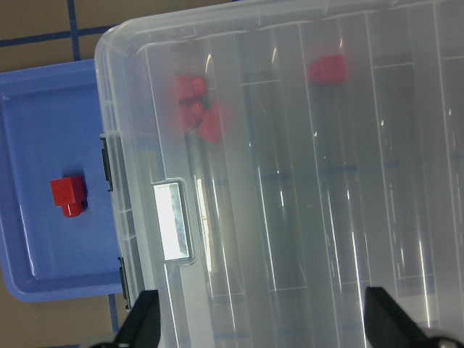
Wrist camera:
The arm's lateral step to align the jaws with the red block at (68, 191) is 25 cm left.
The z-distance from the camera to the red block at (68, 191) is 47 cm.
